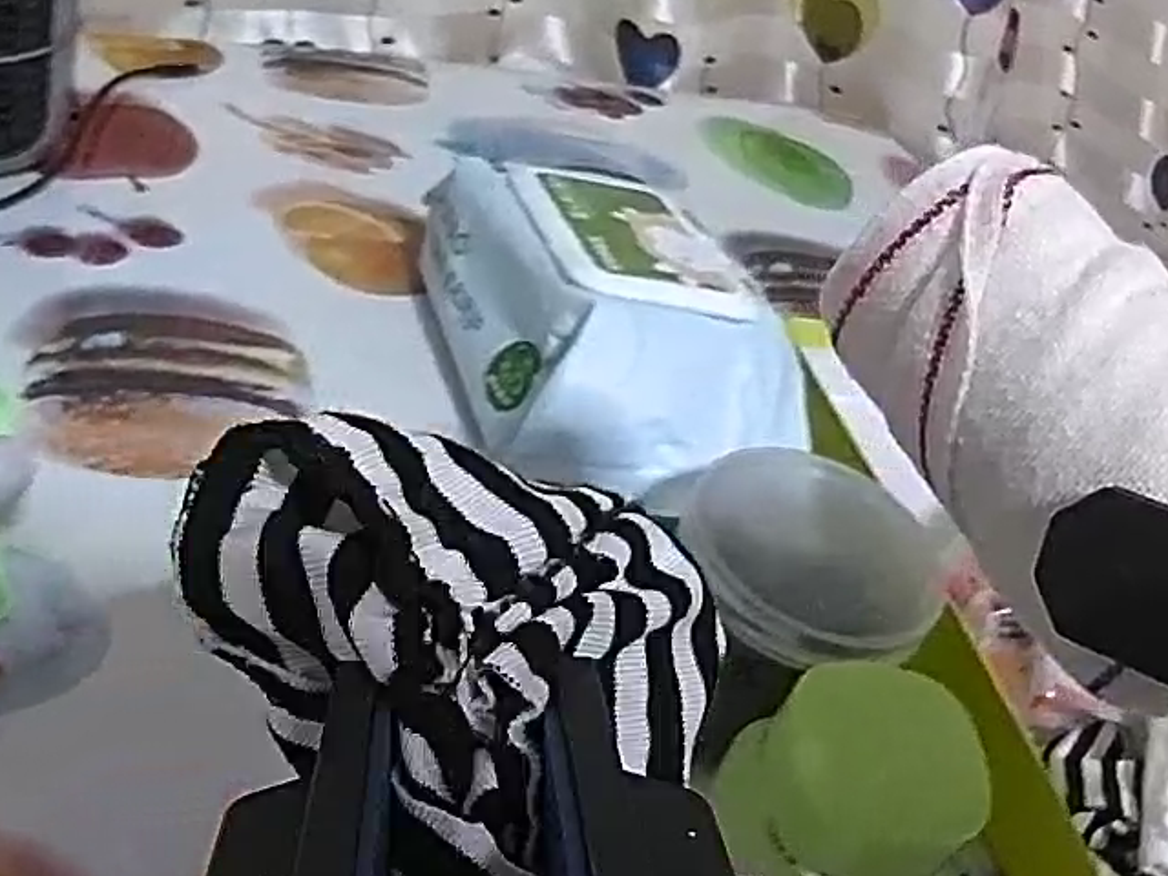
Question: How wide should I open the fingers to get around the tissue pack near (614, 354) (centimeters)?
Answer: 9.8 cm

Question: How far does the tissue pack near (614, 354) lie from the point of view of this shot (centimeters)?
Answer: 31.5 cm

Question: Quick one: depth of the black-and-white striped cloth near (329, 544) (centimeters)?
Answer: 12.2 cm

